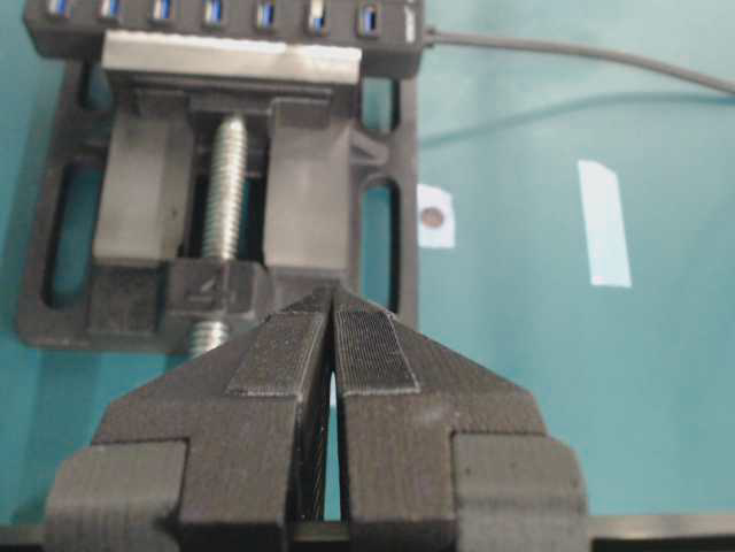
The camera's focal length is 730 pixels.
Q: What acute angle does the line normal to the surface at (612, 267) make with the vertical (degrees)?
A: 0
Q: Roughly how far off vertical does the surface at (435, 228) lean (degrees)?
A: 89
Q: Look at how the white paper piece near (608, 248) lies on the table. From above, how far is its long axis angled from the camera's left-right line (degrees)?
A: 90
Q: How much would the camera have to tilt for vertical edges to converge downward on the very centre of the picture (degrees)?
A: 22
